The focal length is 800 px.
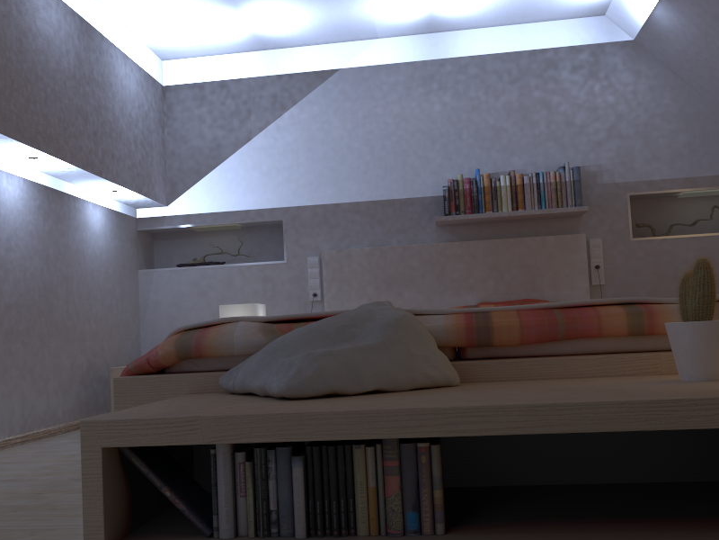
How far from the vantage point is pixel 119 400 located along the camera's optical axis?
2190 millimetres

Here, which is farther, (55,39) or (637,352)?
(55,39)

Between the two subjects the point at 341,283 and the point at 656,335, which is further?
the point at 341,283

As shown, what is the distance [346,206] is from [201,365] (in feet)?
9.96

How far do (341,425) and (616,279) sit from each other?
12.8 ft

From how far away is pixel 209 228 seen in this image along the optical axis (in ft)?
17.8

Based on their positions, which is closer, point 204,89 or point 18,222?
point 18,222

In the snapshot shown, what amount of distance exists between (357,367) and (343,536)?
425 mm

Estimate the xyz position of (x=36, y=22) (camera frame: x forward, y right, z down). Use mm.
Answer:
(3741, -1527, -1170)

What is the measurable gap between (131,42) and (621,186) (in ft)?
10.4

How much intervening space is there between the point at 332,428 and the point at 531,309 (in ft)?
3.28

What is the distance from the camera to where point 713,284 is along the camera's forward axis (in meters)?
1.79

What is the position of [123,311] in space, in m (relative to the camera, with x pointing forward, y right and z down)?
(5.08, -1.52, 0.27)

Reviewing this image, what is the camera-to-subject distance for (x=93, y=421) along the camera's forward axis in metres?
1.53

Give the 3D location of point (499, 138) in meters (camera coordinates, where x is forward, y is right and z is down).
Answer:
(5.16, 0.89, -0.84)

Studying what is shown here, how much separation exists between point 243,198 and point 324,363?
363cm

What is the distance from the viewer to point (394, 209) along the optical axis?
5.20 metres

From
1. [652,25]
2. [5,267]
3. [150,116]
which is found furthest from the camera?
[150,116]

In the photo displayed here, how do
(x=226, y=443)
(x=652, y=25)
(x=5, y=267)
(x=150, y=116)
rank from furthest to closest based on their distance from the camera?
(x=150, y=116) → (x=652, y=25) → (x=5, y=267) → (x=226, y=443)

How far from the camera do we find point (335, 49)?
17.5 ft

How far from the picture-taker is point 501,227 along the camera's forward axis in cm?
512

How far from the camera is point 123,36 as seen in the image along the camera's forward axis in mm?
4797

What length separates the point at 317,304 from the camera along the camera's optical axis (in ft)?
17.1
